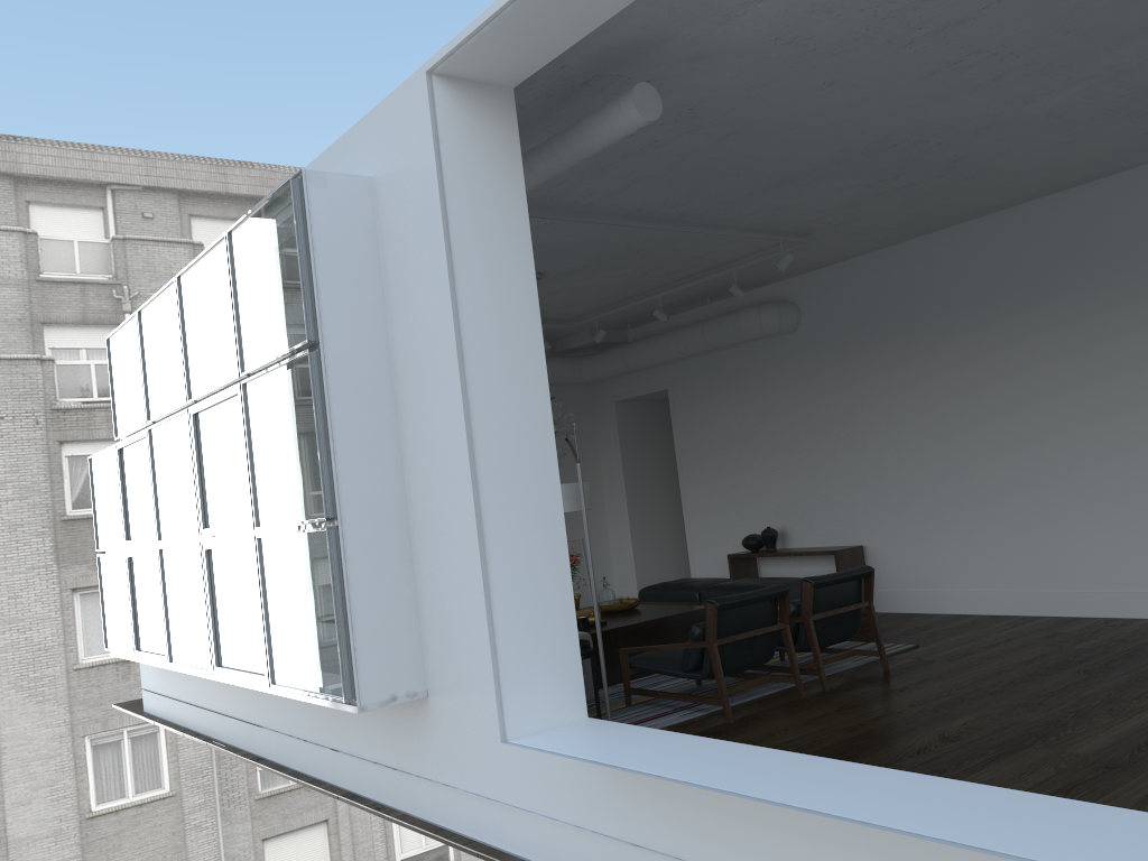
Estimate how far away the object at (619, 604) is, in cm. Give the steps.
Edge pixels: (599, 608), (640, 601)
True span ~ 34.2 cm
Apparent span = sqrt((640 - 599)**2 + (608 - 601)**2) = 42 px
Focal length ~ 990 px
Distance from the camera = focal length * true span / apparent span = 990 * 34.2 / 42 = 806.1 cm
